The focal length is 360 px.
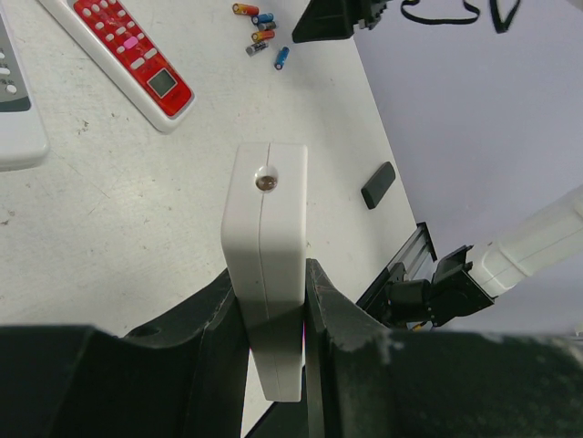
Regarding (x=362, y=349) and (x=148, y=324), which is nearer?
(x=362, y=349)

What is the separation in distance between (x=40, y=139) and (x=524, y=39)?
744 millimetres

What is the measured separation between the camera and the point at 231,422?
0.100 m

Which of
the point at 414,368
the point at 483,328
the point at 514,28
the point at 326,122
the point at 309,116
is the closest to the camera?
the point at 414,368

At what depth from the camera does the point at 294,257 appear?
0.273ft

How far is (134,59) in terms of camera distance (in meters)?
0.268

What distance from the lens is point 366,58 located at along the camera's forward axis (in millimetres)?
763

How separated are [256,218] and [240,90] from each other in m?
0.345

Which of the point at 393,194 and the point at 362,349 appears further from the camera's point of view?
the point at 393,194

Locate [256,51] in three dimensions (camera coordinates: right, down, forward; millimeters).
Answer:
(-40, -207, 432)

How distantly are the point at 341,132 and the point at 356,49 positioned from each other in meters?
0.270

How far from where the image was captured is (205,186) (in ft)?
1.047

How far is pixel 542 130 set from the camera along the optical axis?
0.643 m

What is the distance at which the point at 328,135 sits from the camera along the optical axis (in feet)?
1.763

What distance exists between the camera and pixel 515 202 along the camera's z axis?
0.699 meters

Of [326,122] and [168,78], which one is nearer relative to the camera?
[168,78]

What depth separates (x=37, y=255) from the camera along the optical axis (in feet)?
0.670

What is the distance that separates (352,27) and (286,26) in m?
0.154

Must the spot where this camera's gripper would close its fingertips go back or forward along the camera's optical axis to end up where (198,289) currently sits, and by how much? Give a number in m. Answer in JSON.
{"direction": "forward", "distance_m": 0.138}

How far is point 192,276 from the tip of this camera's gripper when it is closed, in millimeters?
157

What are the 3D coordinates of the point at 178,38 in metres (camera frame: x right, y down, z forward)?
(-0.105, -0.173, 0.334)

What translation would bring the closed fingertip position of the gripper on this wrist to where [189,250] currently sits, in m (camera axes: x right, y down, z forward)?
(-0.076, 0.005, 0.140)

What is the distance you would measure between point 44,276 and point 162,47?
0.718 ft

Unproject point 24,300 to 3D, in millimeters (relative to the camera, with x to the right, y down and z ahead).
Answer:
(-146, 43, 194)

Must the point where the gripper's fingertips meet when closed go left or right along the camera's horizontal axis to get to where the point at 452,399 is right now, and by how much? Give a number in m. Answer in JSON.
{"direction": "right", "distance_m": 0.019}

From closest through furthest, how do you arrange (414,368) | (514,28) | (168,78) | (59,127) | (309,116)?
(414,368) < (59,127) < (168,78) < (309,116) < (514,28)
